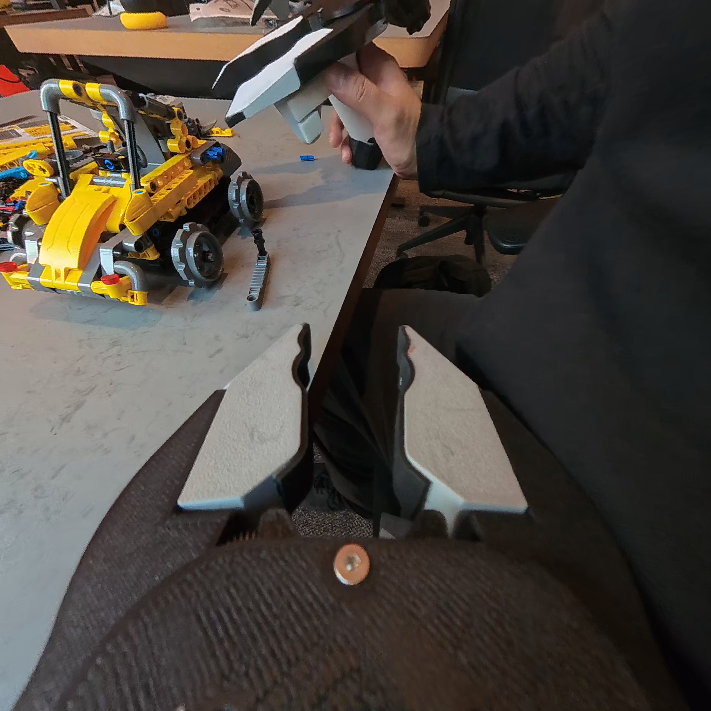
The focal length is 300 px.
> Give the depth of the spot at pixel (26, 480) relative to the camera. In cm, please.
12.6 cm.
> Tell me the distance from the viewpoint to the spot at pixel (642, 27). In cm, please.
12.2 cm.
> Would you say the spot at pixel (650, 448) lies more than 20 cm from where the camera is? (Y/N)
N.
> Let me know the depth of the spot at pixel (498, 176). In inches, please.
11.9 in.
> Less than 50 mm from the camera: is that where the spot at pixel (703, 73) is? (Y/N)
N.
